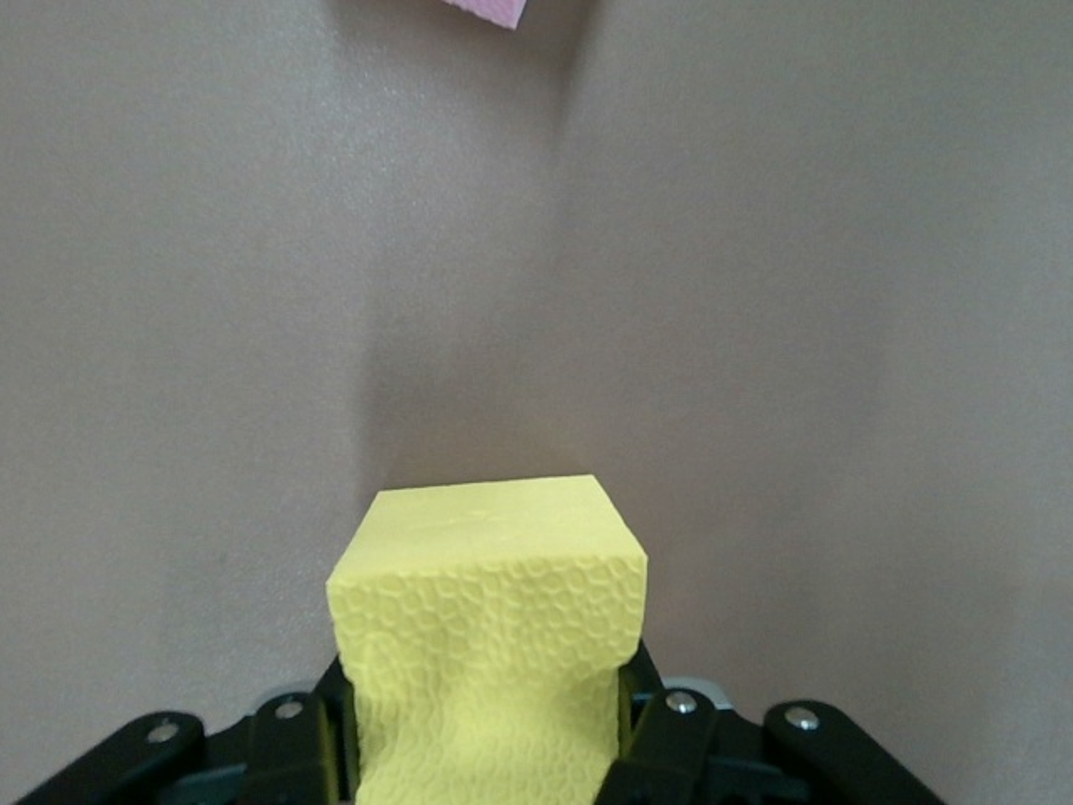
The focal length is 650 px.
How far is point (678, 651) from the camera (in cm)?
19.2
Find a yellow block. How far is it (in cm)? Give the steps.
Position in the image: (487, 602)
Endpoints: (337, 640), (637, 640)
Apparent size = 637 - 337 = 300 px
Physical size ~ 5.6 cm
Depth = focal length * physical size / apparent size = 650 * 5.6 / 300 = 12.1 cm
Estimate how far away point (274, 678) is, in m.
0.18
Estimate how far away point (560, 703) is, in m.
0.12
